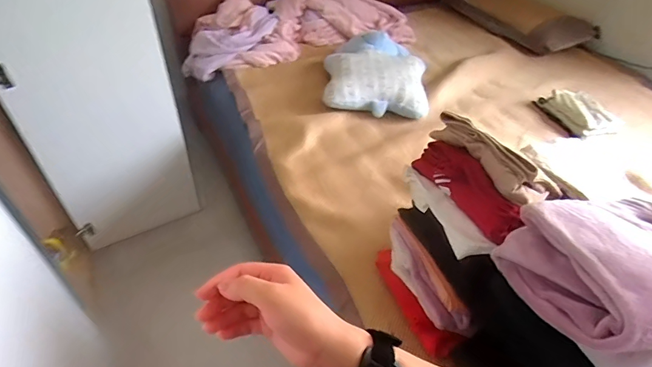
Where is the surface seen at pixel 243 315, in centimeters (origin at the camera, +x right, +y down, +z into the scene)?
(-7.2, 11.6, 35.4)

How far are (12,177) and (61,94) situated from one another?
0.916ft

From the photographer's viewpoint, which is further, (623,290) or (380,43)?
(380,43)

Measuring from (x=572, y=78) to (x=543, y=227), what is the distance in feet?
4.23

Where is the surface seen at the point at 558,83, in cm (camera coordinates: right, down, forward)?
(92.0, -39.6, 156.6)

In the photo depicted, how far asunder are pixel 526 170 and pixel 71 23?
3.626 ft

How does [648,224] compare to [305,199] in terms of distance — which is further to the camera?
[305,199]

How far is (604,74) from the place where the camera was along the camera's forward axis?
1573mm

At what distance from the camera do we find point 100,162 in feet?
4.23

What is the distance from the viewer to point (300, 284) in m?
0.33

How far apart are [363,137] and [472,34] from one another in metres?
0.96

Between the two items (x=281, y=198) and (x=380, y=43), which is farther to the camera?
(x=380, y=43)

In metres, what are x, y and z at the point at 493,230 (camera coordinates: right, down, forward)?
(0.280, 0.078, 0.664)

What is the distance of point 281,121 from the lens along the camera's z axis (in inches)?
51.54

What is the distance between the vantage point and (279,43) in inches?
63.29

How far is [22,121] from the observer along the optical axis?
1.09m

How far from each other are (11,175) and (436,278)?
1180mm

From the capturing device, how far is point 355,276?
0.94 meters

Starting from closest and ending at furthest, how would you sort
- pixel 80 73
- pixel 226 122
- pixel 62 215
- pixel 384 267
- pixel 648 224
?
pixel 648 224 < pixel 384 267 < pixel 80 73 < pixel 62 215 < pixel 226 122

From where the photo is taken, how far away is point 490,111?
149.8 centimetres

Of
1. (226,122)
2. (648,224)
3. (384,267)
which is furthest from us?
(226,122)

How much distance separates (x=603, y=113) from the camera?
142.2cm

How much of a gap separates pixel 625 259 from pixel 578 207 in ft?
0.40
